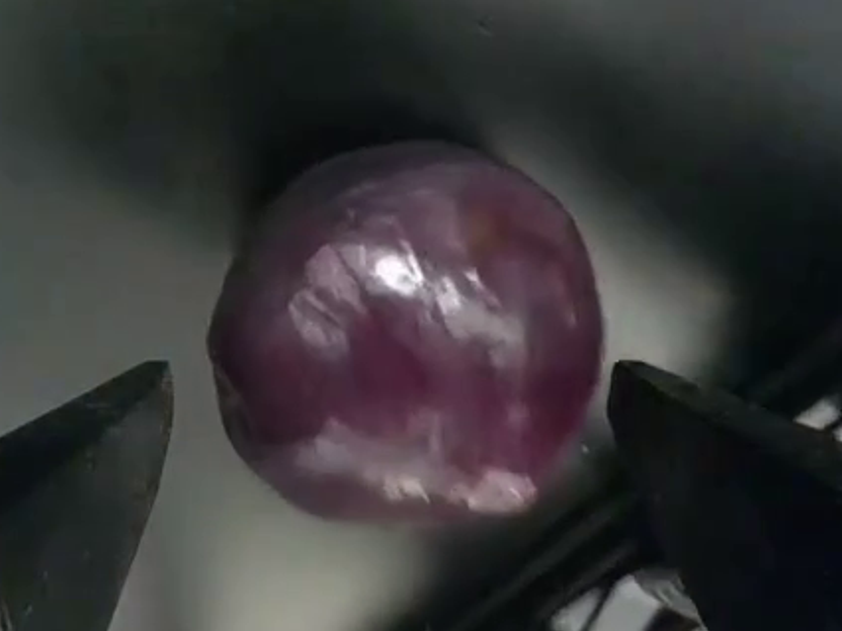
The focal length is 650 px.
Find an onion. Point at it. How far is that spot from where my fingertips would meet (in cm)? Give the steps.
Where the fingertips would meet: pixel (408, 396), depth ≈ 10.9 cm
Onion: pixel (404, 329), depth ≈ 9.1 cm
Forward = object depth - fingertip depth = 9.1 - 10.9 = -1.8 cm
Right of the fingertips ≈ -0.2 cm
Down from the fingertips ≈ -1.2 cm
Distance = sqrt(forward^2 + right^2 + down^2) = sqrt((-1.8)^2 + (-0.2)^2 + (-1.2)^2) = 2.2 cm
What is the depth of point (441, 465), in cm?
9.3
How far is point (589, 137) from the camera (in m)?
0.13
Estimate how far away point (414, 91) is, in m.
0.12
